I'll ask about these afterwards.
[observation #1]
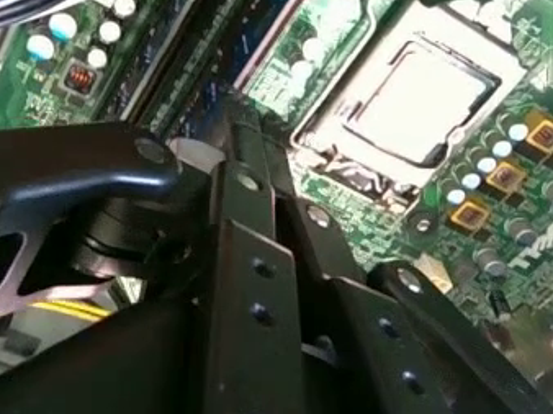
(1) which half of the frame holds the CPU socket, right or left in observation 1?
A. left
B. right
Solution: B
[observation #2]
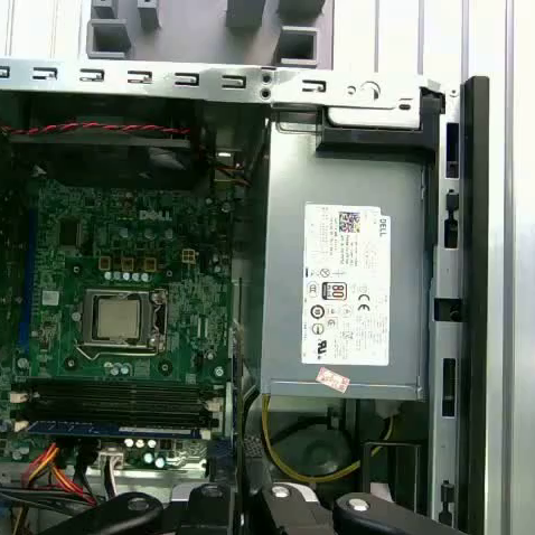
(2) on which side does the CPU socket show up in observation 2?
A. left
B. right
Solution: A
